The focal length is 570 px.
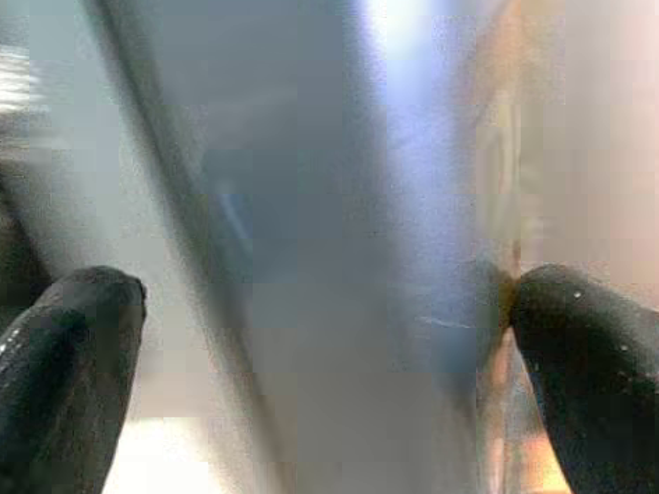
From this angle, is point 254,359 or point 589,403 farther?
point 254,359

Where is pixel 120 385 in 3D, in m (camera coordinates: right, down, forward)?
(-0.033, 0.022, 0.085)

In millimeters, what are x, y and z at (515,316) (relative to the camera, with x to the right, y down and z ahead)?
(32, 12, 98)

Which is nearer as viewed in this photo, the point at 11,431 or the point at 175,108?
the point at 11,431

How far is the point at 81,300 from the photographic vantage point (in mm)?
77

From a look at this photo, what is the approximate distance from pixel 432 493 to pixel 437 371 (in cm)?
3.1

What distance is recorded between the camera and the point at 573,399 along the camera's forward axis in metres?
0.082

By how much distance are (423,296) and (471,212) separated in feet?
0.048

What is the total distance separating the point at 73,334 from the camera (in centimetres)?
7.0

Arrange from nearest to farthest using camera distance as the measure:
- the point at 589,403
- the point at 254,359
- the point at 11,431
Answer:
the point at 11,431, the point at 589,403, the point at 254,359

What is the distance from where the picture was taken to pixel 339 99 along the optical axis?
0.258ft

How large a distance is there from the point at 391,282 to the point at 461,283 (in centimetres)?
1.1

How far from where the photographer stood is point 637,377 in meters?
0.069

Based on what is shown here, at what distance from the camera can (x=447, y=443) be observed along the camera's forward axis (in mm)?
101

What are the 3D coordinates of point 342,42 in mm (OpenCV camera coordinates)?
(2, -27, 75)

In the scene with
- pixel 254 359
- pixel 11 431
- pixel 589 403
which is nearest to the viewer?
pixel 11 431

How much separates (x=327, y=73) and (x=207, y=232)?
3.8 cm

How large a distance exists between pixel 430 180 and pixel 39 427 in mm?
59

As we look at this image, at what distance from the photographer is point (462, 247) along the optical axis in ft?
0.281

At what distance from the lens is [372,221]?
0.085 m

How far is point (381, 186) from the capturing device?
0.269 ft

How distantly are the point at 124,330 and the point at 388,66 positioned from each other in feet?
0.177
